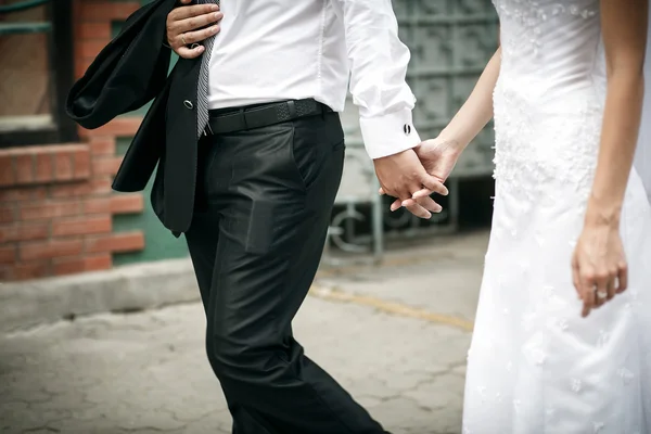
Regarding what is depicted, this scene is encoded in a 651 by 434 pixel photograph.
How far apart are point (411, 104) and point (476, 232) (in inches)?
200

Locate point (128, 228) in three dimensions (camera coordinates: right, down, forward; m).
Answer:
(-1.07, 0.06, 5.59)

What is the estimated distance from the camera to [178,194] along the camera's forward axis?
9.23 ft

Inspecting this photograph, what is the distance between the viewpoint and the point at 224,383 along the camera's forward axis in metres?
2.77

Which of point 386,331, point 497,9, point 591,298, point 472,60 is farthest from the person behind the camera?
point 472,60

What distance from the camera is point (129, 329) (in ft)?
17.2

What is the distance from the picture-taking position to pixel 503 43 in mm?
2387

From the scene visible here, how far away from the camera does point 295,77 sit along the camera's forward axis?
2.74 meters

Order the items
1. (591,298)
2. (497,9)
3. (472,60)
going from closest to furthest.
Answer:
(591,298)
(497,9)
(472,60)

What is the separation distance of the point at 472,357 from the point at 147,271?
3.36m

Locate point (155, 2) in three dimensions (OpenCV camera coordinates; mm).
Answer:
(-483, -610, 2936)

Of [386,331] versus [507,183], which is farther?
[386,331]

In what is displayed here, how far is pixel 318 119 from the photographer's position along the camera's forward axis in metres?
2.78

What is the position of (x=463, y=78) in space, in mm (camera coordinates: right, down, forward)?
(966, -966, 7203)

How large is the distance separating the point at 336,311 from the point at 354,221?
2.23m

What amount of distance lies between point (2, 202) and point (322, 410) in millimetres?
2960

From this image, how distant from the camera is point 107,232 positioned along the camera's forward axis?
5.51m

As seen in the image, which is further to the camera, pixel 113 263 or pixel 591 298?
pixel 113 263

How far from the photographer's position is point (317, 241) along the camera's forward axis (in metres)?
2.84

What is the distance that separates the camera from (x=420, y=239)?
7496mm

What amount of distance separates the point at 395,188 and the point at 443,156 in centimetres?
17

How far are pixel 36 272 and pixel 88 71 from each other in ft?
8.54

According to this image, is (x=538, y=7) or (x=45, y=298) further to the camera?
(x=45, y=298)
